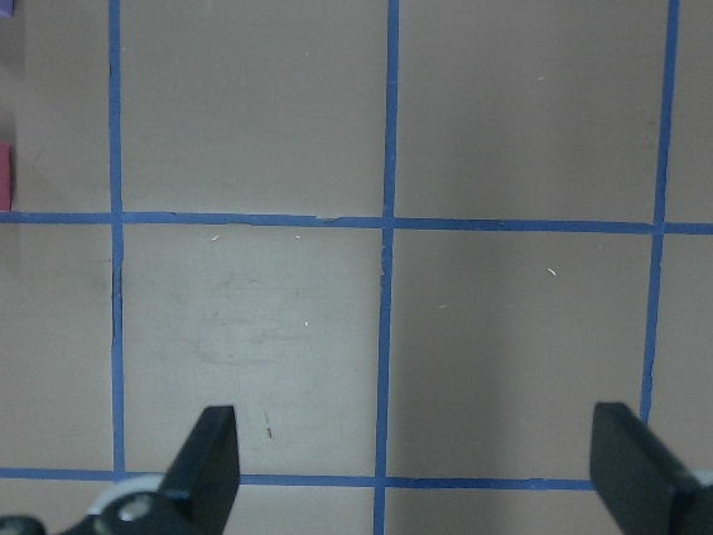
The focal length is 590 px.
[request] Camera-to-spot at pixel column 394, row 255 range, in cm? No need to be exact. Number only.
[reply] 52
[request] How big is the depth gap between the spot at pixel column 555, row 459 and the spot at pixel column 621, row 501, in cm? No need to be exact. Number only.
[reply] 41
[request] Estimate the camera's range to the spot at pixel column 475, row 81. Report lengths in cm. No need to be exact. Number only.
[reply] 51
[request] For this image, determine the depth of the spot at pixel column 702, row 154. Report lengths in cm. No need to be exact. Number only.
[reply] 51
